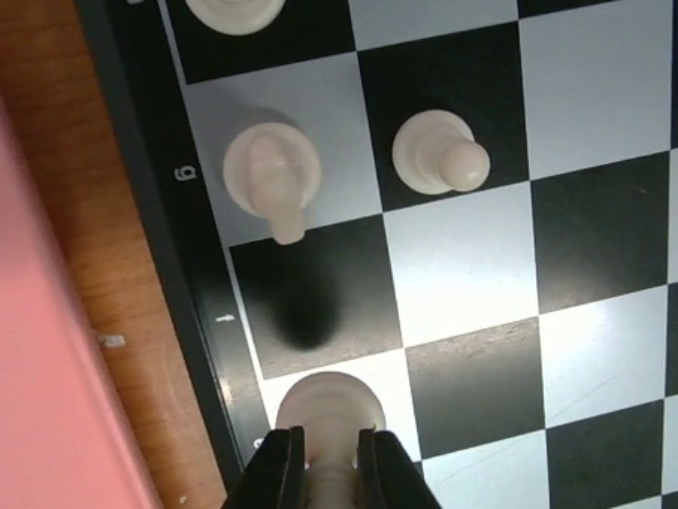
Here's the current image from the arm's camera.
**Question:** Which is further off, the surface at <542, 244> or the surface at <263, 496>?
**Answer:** The surface at <542, 244>.

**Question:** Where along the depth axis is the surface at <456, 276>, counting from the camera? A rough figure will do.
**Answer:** Approx. 13 centimeters.

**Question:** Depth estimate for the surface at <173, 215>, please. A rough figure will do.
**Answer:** Approx. 11 centimeters.

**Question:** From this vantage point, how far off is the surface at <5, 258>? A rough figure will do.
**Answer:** Approx. 12 centimeters.

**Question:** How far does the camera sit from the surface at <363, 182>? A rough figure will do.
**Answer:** Approx. 12 centimeters.

